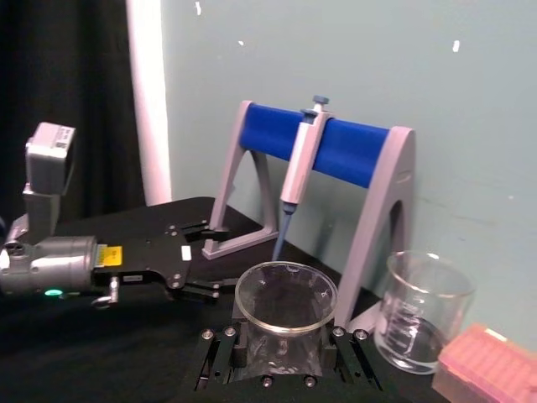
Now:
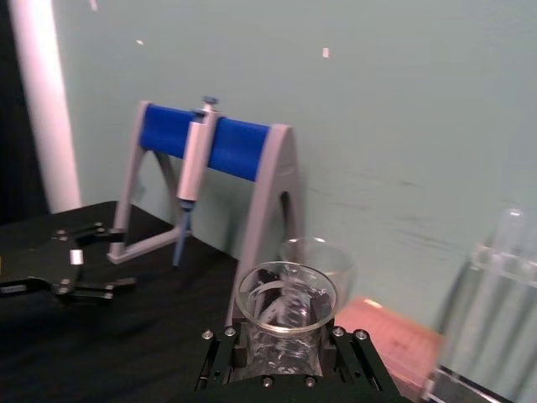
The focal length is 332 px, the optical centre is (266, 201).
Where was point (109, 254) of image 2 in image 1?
[204, 250]
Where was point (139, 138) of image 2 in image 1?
[240, 137]
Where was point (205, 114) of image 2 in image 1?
[316, 115]
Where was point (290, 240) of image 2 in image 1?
[397, 253]
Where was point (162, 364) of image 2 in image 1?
hidden
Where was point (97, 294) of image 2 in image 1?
[205, 292]
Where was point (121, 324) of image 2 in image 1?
[217, 321]
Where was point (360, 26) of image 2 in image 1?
[508, 12]
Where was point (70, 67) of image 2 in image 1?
[173, 69]
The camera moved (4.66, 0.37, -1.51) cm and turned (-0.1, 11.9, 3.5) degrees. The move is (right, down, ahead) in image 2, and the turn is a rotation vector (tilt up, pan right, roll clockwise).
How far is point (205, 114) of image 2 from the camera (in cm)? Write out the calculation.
Match in image 1: (316, 115)
Lens distortion: small
Without the rotation = (316, 115) rotated by (0.1, -11.9, -3.5) degrees = (241, 114)
Shift in x = 241 - 205 = 36 px
Pixels from centre = 241 - 266 = -25 px
Depth = (focal length * move right - pixels from centre * move ahead) / shift = (332 * 4.66 - (-25) * (-1.51)) / 36 = (1547.12 - 37.75) / 36 = 1509.37 / 36 = 41.9 cm
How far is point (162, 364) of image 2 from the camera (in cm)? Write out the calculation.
Match in image 1: hidden, so can't triangulate
Estimated depth ~ 38.3 cm
